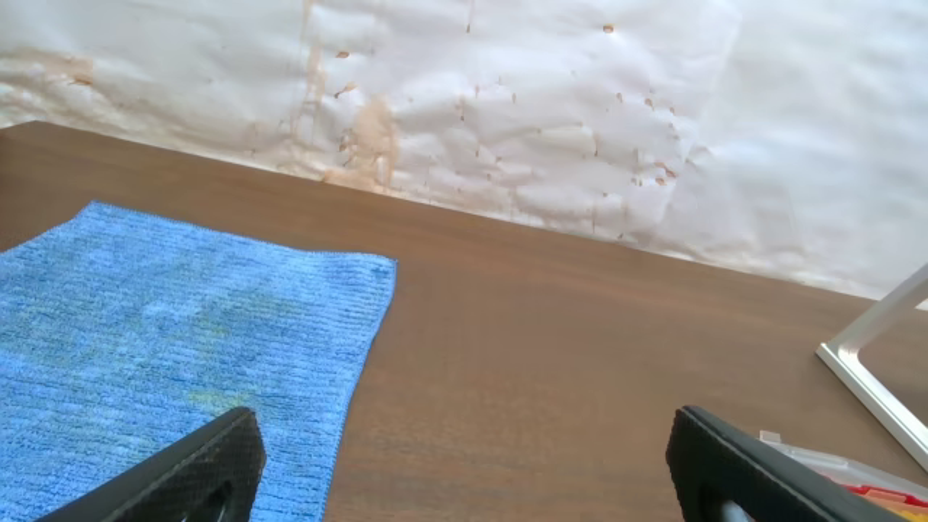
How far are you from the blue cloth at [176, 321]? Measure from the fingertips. 317 millimeters
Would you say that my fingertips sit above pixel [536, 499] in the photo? yes
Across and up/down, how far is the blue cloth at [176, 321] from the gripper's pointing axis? left: 216 millimeters; down: 116 millimeters
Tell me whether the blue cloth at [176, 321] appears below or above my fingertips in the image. above
